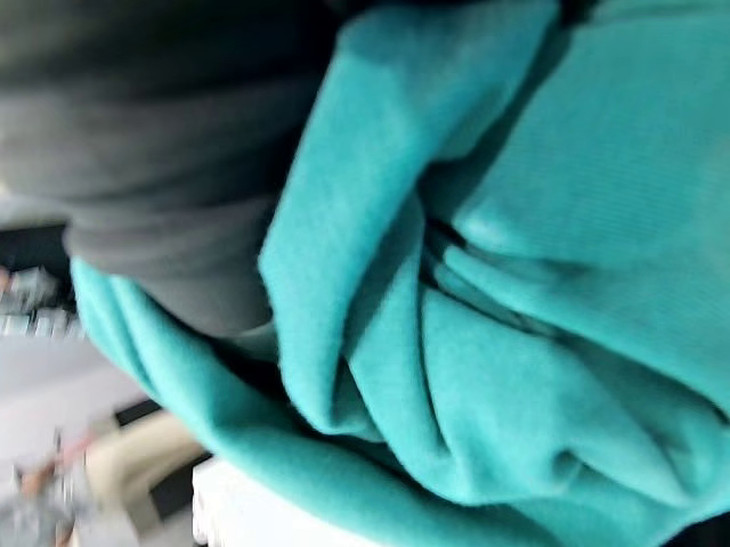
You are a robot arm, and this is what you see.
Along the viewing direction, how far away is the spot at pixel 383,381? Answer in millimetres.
About 60 mm.
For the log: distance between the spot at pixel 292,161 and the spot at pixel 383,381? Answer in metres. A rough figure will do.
~0.04 m
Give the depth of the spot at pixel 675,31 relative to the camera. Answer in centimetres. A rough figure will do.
About 4 cm.
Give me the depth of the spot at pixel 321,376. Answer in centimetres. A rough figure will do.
Looks like 6 cm.
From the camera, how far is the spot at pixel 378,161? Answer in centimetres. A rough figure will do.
Around 5 cm.
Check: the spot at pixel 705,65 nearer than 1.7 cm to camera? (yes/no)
no
